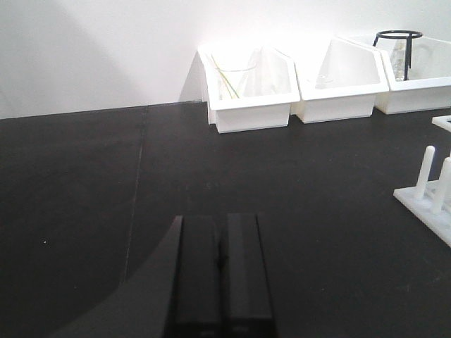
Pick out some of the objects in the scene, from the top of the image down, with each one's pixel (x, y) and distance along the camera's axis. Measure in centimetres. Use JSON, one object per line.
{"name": "black ring stand", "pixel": [409, 35], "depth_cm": 65.5}
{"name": "clear plastic bottle", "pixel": [397, 55], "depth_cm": 68.5}
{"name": "white plastic bin", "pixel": [338, 78], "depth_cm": 75.0}
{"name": "white plastic bin", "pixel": [428, 86], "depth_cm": 61.5}
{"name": "white plastic bin", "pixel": [244, 87], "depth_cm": 76.7}
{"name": "white peg rack", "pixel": [430, 201], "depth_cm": 39.6}

